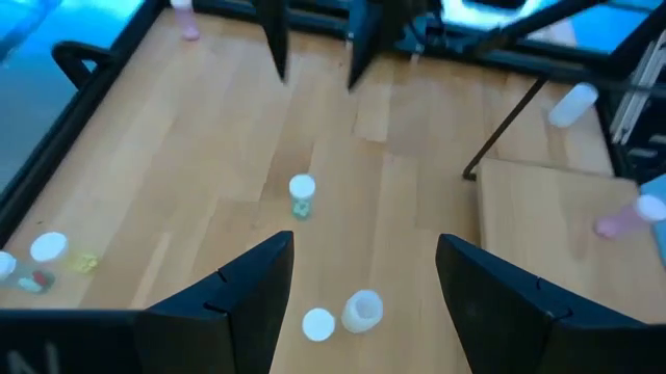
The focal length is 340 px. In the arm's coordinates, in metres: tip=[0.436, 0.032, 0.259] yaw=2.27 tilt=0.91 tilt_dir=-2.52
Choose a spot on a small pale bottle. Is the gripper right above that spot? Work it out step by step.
Small pale bottle: at (302, 183)
Where the gripper would land: (323, 338)
Gap right in the image ≈ -0.027 m
Gap up in the image ≈ 0.145 m
Image right, in the arm's axes = (cos(yaw), sin(yaw)) = (cos(2.27), sin(2.27)) = (-0.644, 0.765)
Image up, in the arm's axes = (-sin(yaw), cos(yaw)) = (-0.765, -0.644)
Move = gap right × image right + gap up × image up = -0.027 × (-0.644, 0.765) + 0.145 × (-0.765, -0.644) = (-0.094, -0.114) m
New position = tip + move = (0.436, 0.032) + (-0.094, -0.114) = (0.342, -0.082) m
Distance to move = √((-0.094)² + (-0.114)²) = 0.148 m
Lined up (within 0.02 m)? 0.148 ≥ 0.02, so no
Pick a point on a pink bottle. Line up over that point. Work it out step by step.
Pink bottle: at (643, 212)
Where the gripper would land: (323, 338)
Gap right in the image ≈ 0.302 m
Gap up in the image ≈ 0.109 m
Image right, in the arm's axes = (cos(yaw), sin(yaw)) = (cos(2.27), sin(2.27)) = (-0.644, 0.765)
Image up, in the arm's axes = (-sin(yaw), cos(yaw)) = (-0.765, -0.644)
Move = gap right × image right + gap up × image up = 0.302 × (-0.644, 0.765) + 0.109 × (-0.765, -0.644) = (-0.278, 0.161) m
New position = tip + move = (0.436, 0.032) + (-0.278, 0.161) = (0.158, 0.193) m
Distance to move = √((-0.278)² + 0.161²) = 0.321 m
Lined up to begin with (within 0.02 m)? 0.321 ≥ 0.02, so no
